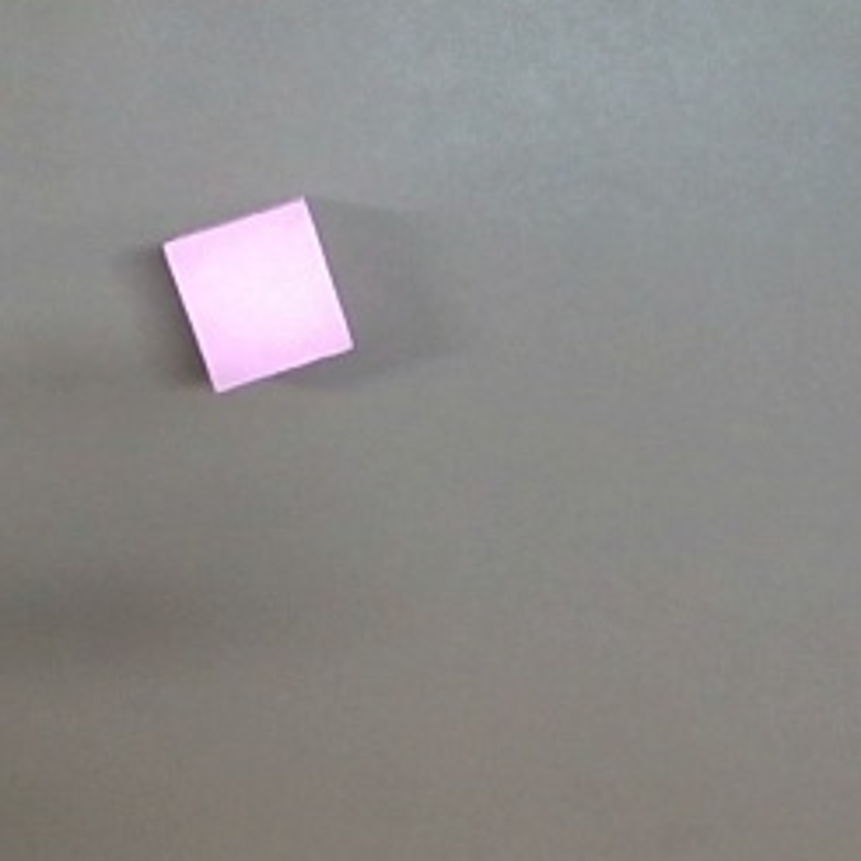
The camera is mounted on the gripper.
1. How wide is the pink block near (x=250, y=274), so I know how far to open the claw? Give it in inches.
The pink block near (x=250, y=274): about 2.2 in.
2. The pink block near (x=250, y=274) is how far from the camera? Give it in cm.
Around 53.8 cm.
